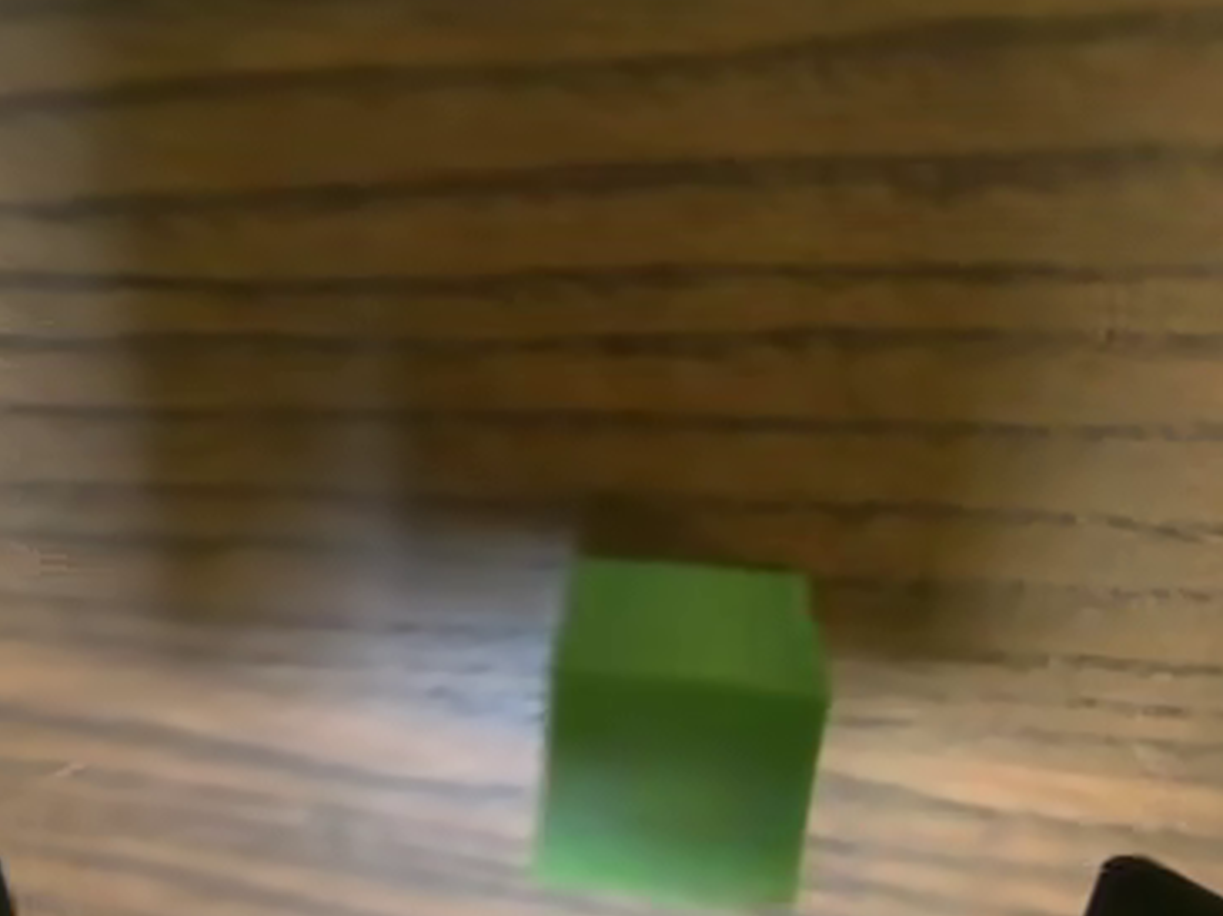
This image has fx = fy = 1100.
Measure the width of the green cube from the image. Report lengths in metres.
about 0.026 meters
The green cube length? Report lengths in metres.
about 0.037 meters
